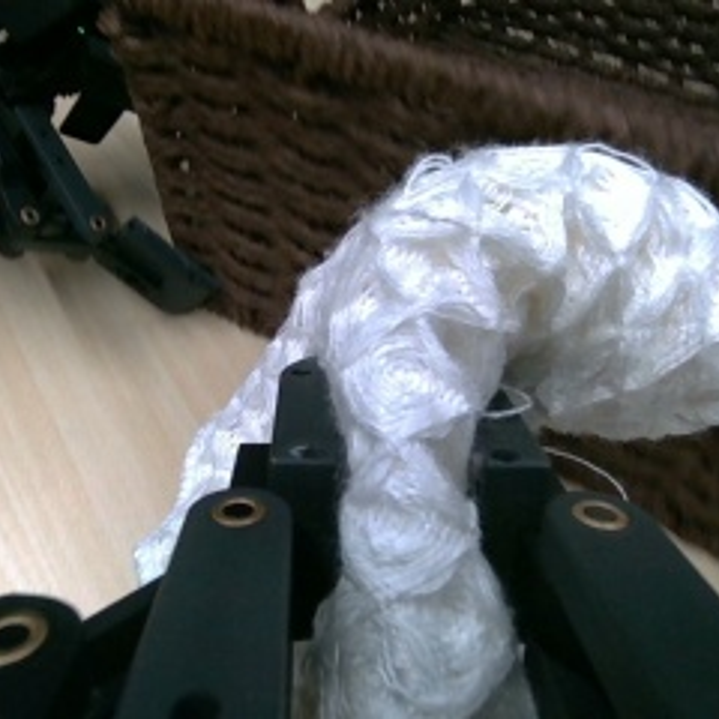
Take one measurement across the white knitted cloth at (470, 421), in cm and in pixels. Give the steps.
Actual size ~ 7.5 cm
Opposite edges: (317, 630), (654, 172)
Size in pixels = sqrt((654 - 317)**2 + (630 - 172)**2) = 569 px
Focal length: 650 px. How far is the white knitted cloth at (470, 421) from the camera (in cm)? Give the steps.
Depth = focal length * actual size / size in pixels = 650 * 7.5 / 569 = 8.6 cm
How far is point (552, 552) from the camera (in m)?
0.067
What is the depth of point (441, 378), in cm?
8.2
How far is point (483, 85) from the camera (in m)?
0.127
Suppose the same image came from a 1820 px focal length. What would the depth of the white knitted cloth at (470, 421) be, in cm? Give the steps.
Depth = focal length * actual size / size in pixels = 1820 * 7.5 / 569 = 24.0 cm
